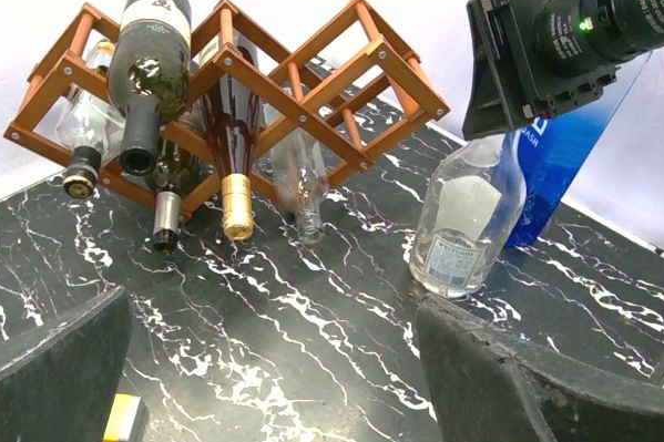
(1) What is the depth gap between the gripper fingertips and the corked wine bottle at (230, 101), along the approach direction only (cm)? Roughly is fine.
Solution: About 38 cm
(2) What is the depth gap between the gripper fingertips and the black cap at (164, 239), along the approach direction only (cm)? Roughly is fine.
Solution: About 26 cm
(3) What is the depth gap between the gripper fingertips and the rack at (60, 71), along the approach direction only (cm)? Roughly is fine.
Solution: About 33 cm
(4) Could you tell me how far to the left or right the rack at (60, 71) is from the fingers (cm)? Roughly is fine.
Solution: Left: 21 cm
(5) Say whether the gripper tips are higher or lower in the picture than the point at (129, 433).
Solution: Higher
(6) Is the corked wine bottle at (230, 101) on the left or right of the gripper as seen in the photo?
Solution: Left
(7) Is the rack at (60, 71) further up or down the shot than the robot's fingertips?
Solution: Up
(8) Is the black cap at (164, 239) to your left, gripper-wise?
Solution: Yes
